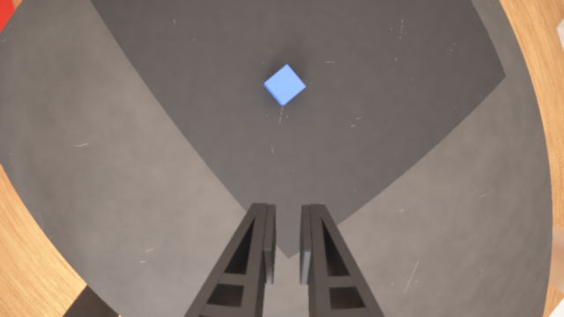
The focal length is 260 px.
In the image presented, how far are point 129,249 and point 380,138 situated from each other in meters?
0.33

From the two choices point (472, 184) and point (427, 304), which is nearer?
point (472, 184)

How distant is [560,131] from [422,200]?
6.876 ft

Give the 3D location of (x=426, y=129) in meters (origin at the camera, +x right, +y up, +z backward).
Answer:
(0.175, 0.036, -0.284)

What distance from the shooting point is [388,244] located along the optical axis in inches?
12.37

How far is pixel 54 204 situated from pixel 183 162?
0.21 m

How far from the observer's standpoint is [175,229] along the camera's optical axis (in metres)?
0.28

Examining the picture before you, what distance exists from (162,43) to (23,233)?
1.65 m

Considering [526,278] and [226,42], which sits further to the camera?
[526,278]

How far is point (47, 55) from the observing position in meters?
0.22

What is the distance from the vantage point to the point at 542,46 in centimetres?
102.2

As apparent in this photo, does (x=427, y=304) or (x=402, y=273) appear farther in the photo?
(x=427, y=304)

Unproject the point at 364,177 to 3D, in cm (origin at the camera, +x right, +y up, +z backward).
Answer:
(9.3, -2.1, -28.8)

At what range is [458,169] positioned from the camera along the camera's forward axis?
11.94 inches

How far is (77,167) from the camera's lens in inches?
10.02

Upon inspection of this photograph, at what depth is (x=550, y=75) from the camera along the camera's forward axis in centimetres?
107.0

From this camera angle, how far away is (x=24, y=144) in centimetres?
23.8
